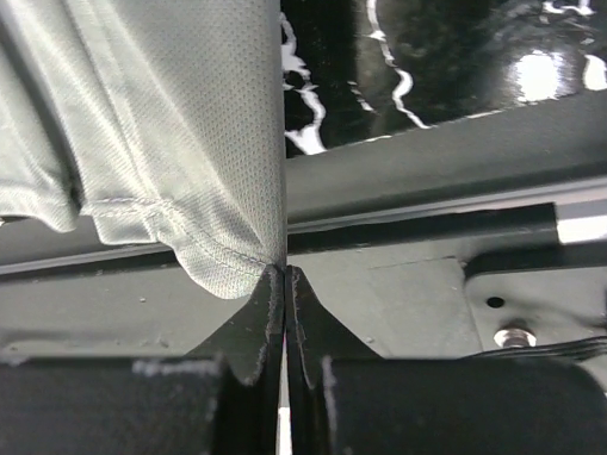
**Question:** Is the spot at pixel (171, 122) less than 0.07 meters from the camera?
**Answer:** no

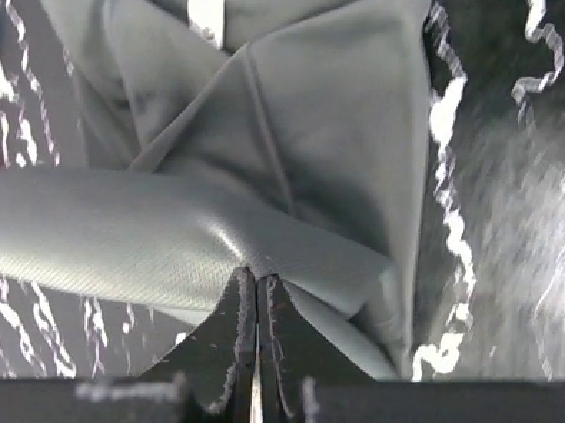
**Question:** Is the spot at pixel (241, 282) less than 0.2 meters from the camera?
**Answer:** yes

